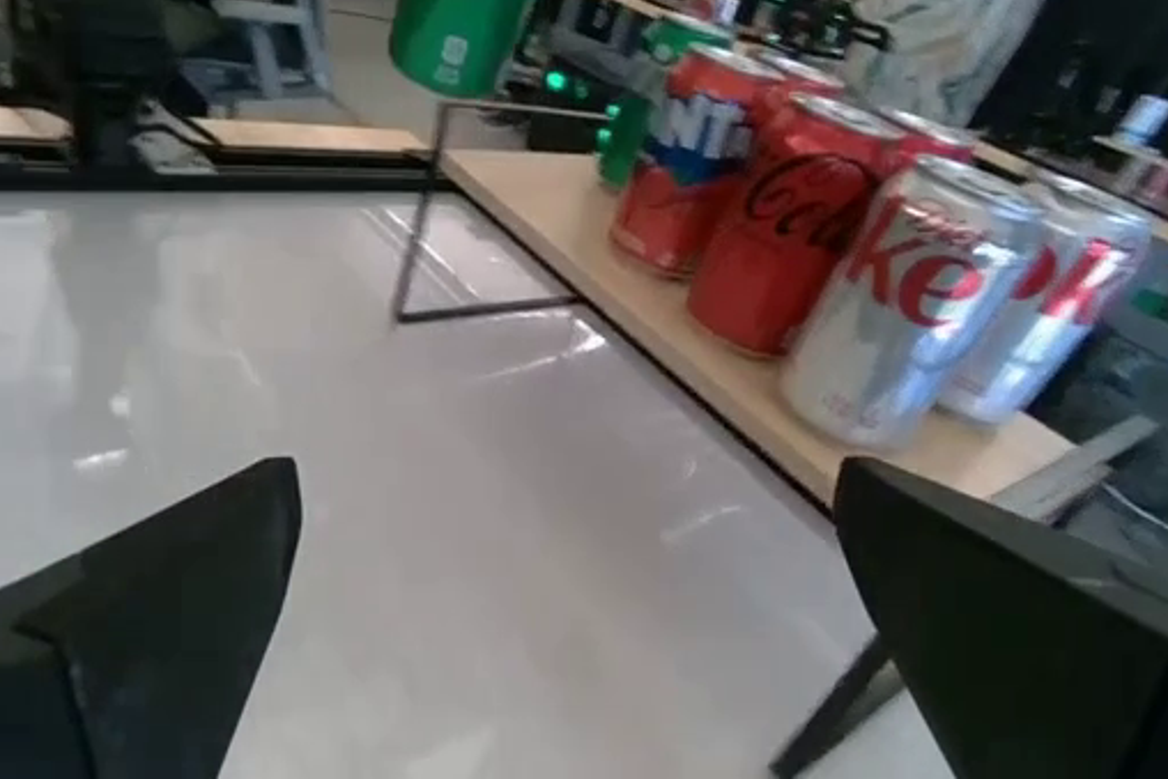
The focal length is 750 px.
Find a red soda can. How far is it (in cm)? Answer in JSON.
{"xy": [700, 136], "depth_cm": 39.7}
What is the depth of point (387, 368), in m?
0.550
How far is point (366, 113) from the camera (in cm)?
336.6
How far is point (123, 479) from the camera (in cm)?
40.3
